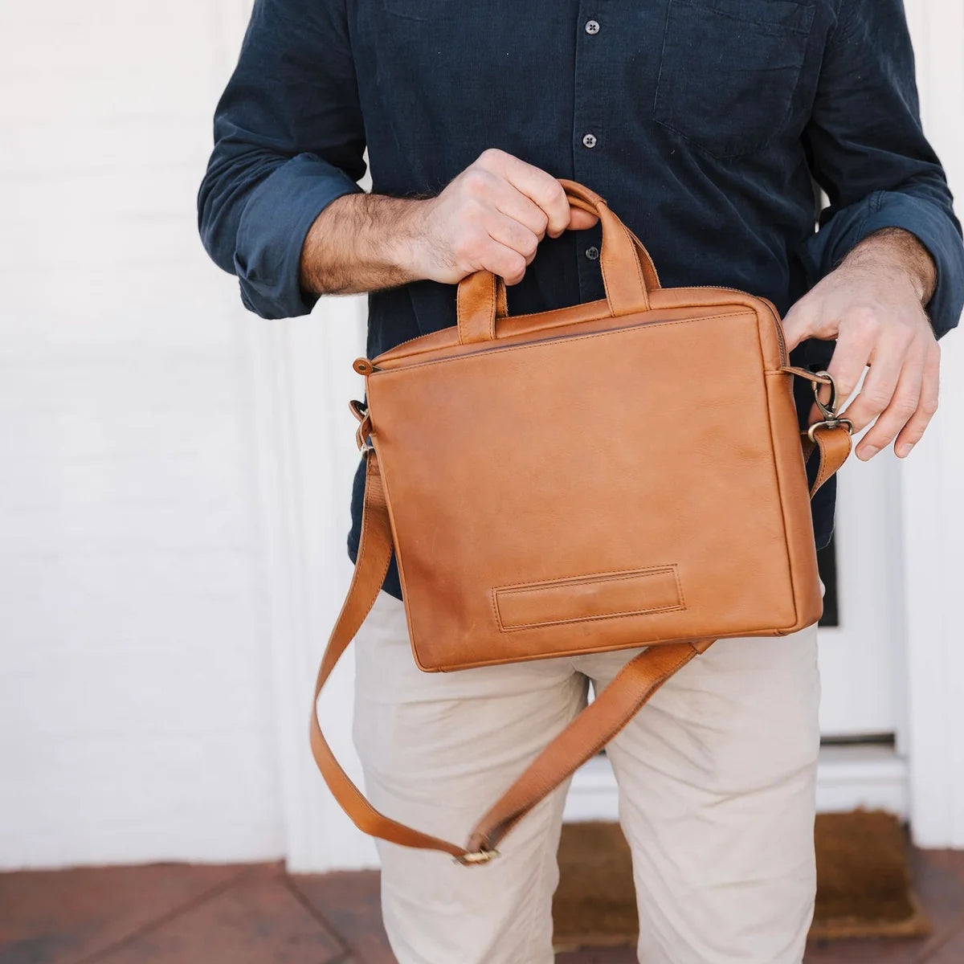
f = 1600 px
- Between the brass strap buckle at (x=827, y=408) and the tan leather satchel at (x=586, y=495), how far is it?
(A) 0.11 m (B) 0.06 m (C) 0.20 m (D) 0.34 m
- C
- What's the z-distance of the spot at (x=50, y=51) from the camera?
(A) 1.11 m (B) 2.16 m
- B
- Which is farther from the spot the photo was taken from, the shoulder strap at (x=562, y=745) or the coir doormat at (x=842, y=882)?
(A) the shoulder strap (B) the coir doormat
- B
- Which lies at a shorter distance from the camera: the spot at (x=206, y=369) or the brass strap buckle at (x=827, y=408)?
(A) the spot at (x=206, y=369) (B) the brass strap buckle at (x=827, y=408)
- B
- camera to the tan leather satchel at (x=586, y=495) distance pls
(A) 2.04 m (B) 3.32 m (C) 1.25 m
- C
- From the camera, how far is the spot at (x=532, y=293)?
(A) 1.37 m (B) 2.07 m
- A
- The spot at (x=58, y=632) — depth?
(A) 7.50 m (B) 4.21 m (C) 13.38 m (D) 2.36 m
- D
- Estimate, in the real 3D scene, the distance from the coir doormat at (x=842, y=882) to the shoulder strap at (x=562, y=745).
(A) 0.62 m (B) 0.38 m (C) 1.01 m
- C
